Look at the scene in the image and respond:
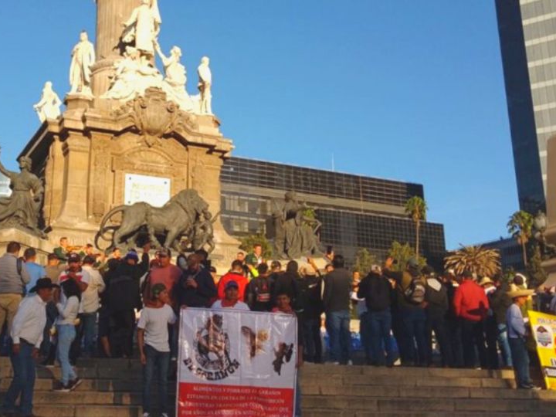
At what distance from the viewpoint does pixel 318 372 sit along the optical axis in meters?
12.5

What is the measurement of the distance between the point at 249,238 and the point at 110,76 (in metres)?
37.0

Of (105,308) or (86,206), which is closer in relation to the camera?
(105,308)

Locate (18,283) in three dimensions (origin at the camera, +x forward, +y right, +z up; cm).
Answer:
(1197, -388, -112)

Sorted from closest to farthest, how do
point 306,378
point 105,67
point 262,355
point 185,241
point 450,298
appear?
1. point 262,355
2. point 306,378
3. point 450,298
4. point 185,241
5. point 105,67

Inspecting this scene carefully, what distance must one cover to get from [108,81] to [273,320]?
21.9 meters

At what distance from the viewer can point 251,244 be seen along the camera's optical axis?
5460cm

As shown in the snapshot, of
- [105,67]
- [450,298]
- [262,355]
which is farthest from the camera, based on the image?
[105,67]

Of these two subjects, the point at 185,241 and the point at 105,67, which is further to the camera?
the point at 105,67

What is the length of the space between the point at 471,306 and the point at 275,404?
5371 millimetres

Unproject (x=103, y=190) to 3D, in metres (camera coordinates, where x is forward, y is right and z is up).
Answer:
(27.12, -5.91, 0.61)

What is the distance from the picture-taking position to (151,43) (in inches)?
1194

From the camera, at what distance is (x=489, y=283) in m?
16.3

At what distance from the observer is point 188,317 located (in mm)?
9974

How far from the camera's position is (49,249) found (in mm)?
24201

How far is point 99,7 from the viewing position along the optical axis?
32260 millimetres

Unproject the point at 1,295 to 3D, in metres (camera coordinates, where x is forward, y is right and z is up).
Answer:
(11.97, -4.15, -1.30)

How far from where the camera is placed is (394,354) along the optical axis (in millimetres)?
16236

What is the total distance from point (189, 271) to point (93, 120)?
1665 cm

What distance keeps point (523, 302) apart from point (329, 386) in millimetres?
4144

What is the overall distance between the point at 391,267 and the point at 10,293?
728 cm

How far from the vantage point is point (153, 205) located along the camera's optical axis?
91.2 feet
